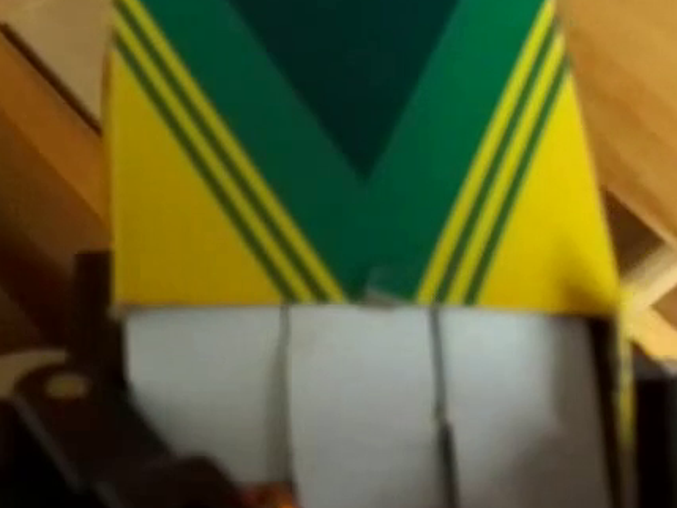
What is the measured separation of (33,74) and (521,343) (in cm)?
24.4

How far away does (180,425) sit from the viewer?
4.82 inches

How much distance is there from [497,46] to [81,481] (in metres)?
0.074

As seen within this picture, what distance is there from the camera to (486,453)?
0.410 ft

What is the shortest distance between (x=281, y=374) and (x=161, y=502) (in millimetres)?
31

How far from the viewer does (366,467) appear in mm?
122

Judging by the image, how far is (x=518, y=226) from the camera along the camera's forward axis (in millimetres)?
135

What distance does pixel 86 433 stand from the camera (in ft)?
0.369

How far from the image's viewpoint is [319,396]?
124 millimetres

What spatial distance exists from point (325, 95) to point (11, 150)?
0.765 ft

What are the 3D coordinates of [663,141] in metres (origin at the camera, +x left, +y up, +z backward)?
(-0.054, 0.020, -0.213)

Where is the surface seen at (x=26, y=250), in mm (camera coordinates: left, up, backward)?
(110, 1, -399)

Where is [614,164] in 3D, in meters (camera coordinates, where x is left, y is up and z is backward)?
(-0.047, 0.016, -0.216)

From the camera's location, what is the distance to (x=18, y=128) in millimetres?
332

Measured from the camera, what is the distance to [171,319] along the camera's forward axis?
0.126m

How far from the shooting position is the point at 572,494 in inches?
4.93

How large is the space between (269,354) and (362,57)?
0.123 ft

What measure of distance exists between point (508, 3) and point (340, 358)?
50 millimetres
